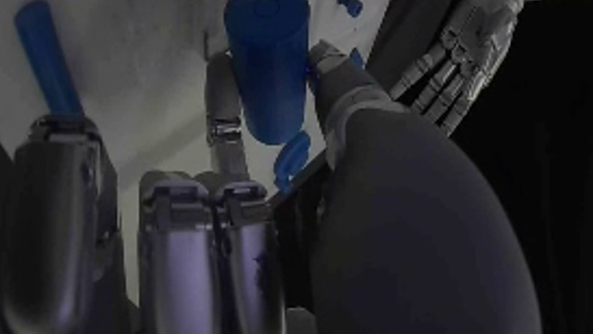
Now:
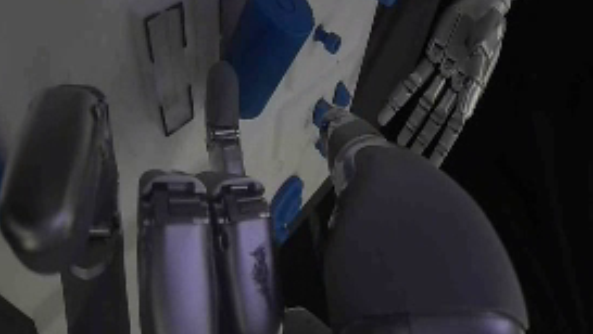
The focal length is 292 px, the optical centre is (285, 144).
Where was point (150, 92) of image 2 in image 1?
[197, 19]
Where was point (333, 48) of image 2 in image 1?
[354, 13]
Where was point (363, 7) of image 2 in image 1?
out of view
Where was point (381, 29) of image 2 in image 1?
[398, 6]
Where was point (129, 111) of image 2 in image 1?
[175, 34]
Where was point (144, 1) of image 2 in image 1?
out of view
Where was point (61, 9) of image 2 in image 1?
out of view
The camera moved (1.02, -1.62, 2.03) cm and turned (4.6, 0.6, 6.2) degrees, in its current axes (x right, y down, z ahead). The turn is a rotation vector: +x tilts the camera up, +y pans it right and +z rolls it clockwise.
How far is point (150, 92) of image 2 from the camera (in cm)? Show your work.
Match in image 1: (197, 19)
Lens distortion: too large to triangulate
Depth ~ 12.8 cm
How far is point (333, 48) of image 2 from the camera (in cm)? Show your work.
Match in image 1: (354, 13)
Lens distortion: too large to triangulate
Depth ~ 21.4 cm
